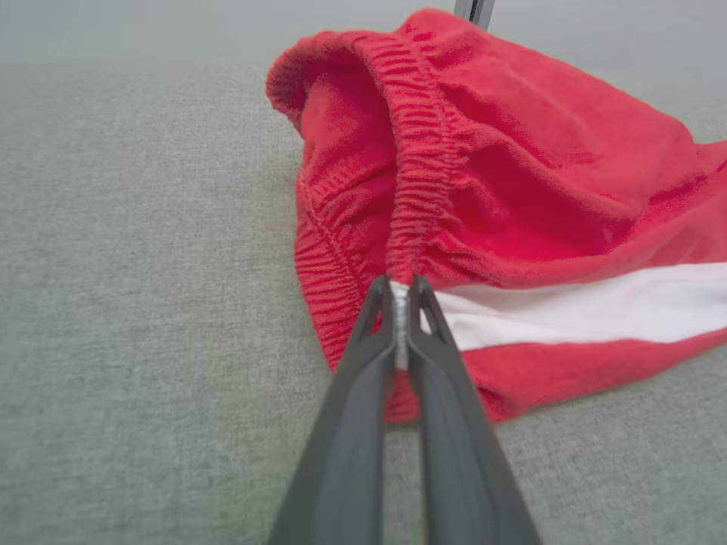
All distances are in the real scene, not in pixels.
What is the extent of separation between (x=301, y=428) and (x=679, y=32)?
3.058 feet

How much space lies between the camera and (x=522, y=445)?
11.9 cm

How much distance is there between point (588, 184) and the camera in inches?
5.21

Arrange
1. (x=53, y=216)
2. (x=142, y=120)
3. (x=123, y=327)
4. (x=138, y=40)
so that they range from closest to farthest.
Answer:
(x=123, y=327), (x=53, y=216), (x=142, y=120), (x=138, y=40)

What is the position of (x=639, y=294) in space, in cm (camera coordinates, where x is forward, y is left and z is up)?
(14.5, -11.8, -1.0)

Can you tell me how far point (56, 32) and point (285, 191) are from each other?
0.654 metres

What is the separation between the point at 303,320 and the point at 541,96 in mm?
120

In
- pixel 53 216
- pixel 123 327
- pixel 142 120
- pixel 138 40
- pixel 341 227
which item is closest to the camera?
pixel 341 227

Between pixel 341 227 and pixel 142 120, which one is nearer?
pixel 341 227

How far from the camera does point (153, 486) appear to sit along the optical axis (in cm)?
11.3

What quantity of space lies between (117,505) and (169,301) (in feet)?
0.219

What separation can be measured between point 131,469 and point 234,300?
61mm

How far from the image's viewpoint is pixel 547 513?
10.9 cm

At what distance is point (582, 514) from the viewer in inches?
4.29

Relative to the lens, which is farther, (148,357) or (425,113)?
(148,357)

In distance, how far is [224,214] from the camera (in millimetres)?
179

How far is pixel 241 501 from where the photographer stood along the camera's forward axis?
0.364 ft

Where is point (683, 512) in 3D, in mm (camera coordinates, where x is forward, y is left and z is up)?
(108, -104, -79)

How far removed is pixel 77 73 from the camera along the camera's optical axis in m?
0.299

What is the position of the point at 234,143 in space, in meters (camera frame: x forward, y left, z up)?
(0.219, 0.072, 0.074)

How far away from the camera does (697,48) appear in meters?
0.621

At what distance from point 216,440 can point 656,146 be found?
219 mm

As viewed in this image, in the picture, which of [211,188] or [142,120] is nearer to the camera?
[211,188]
